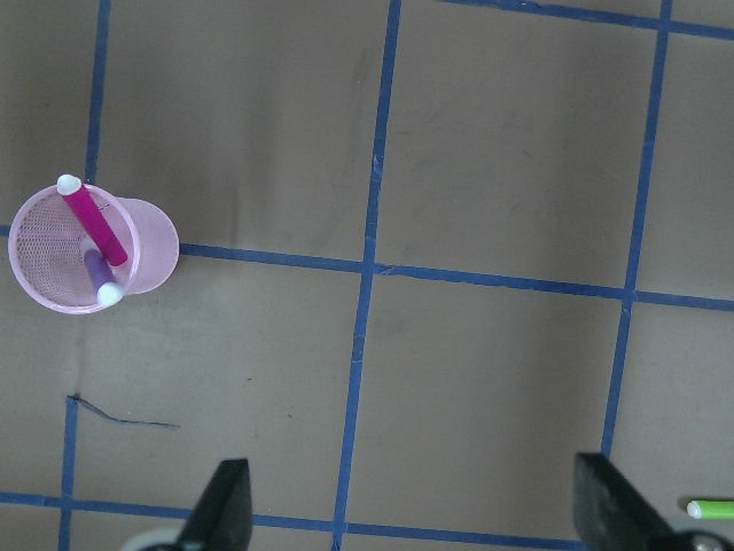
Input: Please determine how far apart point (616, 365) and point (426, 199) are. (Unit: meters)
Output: approx. 0.227 m
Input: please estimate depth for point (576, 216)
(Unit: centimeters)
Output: approx. 46.6 cm
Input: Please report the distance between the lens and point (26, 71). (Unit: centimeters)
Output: approx. 45.1 cm
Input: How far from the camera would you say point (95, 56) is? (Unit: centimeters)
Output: approx. 44.9 cm
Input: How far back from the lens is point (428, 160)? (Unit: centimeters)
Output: approx. 45.9 cm
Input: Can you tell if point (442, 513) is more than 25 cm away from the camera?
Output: yes
